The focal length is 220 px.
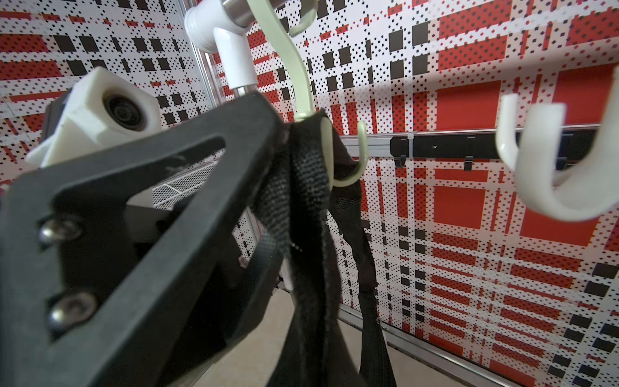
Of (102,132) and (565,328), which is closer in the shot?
(102,132)

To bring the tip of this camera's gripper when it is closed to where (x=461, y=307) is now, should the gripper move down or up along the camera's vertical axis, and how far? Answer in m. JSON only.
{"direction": "down", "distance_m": 0.171}

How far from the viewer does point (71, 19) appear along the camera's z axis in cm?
35.0

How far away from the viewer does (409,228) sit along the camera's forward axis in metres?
0.42

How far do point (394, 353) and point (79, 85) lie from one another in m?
0.63

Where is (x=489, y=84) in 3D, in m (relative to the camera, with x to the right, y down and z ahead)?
(0.220, -0.123, 0.267)

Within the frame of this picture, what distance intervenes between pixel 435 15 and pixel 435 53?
3.8 centimetres

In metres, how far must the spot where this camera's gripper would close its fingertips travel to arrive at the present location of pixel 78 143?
0.14

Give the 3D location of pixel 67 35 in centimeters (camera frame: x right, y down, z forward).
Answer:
(-39.4, -23.2, 34.9)

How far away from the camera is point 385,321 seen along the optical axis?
58.3cm

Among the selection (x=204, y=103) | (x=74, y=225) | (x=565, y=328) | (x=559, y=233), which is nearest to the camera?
(x=74, y=225)

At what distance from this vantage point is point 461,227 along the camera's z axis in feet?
1.21

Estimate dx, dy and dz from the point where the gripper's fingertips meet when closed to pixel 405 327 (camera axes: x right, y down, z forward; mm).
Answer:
(239, 276, 458)

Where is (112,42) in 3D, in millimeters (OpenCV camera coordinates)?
(-361, -250, 391)

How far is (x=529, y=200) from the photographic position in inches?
2.59

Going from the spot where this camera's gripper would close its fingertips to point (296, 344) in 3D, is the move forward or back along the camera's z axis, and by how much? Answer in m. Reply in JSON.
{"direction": "back", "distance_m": 0.026}

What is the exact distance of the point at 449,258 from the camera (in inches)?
16.00

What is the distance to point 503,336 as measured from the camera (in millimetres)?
418

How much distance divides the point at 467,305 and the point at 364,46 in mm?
486

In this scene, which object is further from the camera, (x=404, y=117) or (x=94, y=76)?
(x=404, y=117)

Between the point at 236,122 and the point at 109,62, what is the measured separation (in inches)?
20.37

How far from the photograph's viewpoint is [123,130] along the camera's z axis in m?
0.11

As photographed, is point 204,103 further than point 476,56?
Yes

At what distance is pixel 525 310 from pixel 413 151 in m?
0.34

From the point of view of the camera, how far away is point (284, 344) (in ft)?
0.24

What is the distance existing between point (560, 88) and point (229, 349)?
0.38m

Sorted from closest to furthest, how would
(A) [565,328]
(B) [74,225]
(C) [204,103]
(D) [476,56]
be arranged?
1. (B) [74,225]
2. (D) [476,56]
3. (A) [565,328]
4. (C) [204,103]
